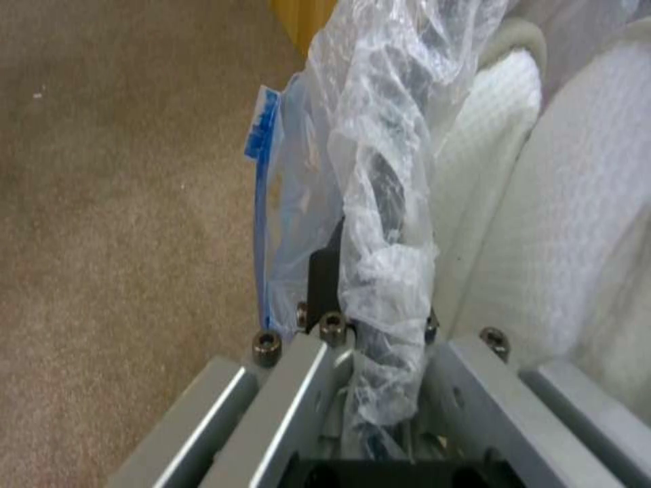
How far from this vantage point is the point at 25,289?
44.8 centimetres

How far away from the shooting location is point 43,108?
0.61 meters

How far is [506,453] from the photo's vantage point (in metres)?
0.07

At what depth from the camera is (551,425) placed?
68 mm

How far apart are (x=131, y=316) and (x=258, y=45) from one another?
0.56 m

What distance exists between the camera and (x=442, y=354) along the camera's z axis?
0.09 meters

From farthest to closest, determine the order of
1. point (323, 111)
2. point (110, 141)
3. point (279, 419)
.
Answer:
point (110, 141)
point (323, 111)
point (279, 419)

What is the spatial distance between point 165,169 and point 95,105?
0.20 m

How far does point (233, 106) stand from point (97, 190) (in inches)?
10.74

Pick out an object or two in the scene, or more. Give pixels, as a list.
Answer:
- slipper (529, 204)

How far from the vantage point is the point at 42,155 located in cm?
56.0

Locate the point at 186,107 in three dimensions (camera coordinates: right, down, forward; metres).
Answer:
(-0.274, -0.207, 0.654)

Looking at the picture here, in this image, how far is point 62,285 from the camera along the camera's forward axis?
45.8 centimetres

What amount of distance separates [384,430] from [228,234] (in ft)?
1.54

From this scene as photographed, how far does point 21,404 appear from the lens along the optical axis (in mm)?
385

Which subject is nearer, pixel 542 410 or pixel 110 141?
pixel 542 410

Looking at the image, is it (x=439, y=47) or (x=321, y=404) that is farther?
(x=439, y=47)

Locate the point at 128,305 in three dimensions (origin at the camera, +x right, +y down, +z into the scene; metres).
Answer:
(-0.272, 0.061, 0.456)
